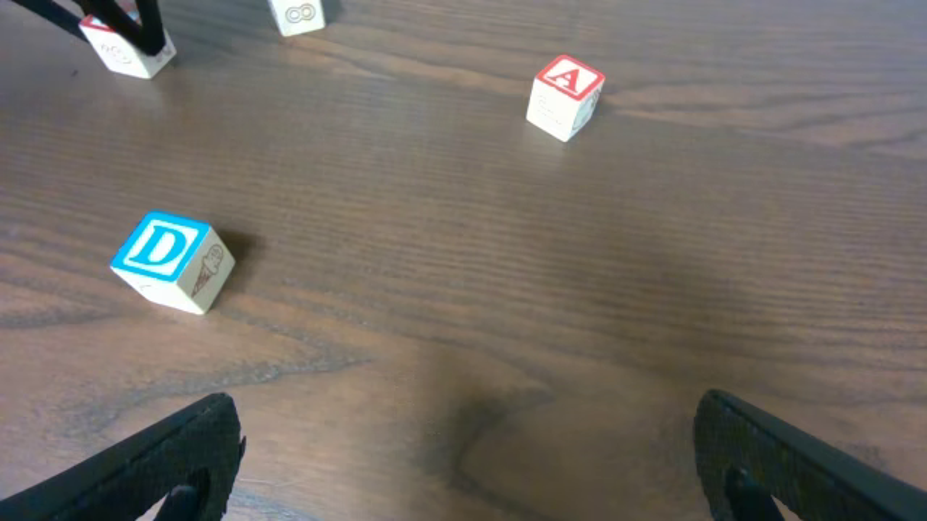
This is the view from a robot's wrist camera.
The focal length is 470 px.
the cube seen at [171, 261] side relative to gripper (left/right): left
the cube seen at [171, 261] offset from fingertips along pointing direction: 10 cm
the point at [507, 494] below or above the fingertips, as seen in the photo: below
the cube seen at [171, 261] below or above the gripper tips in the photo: above
